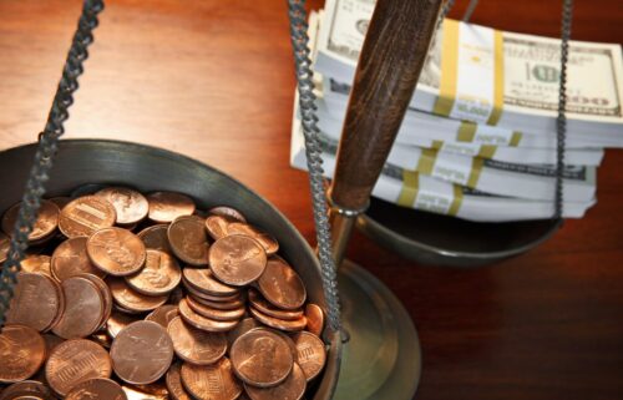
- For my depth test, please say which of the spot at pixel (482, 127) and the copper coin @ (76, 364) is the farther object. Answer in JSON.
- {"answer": "spot at pixel (482, 127)"}
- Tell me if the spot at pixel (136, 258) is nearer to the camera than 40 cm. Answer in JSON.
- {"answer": true}
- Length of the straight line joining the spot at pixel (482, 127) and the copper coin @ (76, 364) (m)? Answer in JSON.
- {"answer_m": 0.161}
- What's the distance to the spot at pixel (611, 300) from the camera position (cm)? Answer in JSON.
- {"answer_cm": 39.3}
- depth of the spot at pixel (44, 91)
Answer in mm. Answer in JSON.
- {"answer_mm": 413}
